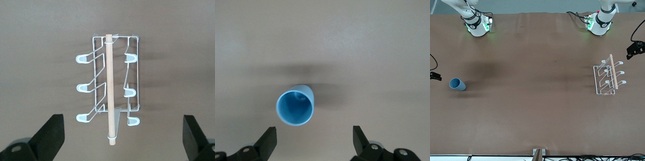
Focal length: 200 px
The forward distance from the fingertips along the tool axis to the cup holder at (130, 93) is 29.0 centimetres.
